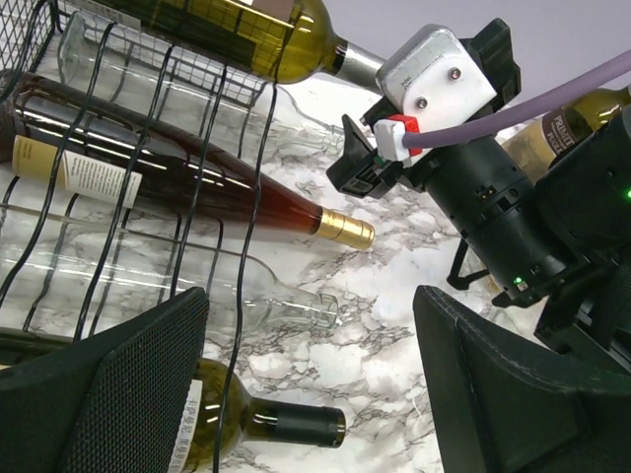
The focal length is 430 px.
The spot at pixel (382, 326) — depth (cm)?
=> 44.7
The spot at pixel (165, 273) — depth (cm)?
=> 36.3
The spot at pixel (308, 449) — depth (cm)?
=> 36.7
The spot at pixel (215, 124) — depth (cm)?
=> 44.3
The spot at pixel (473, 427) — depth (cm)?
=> 9.3
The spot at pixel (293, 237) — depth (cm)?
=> 44.0
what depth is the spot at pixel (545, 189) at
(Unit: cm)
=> 23.4
